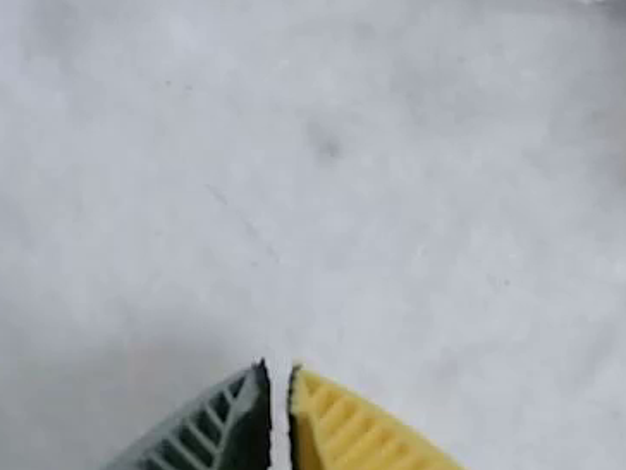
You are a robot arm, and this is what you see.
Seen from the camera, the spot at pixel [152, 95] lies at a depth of 0.193 m.
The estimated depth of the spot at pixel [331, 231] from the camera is 0.188 m.
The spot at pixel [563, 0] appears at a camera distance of 0.198 m.
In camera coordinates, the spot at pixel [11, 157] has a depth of 0.190 m.
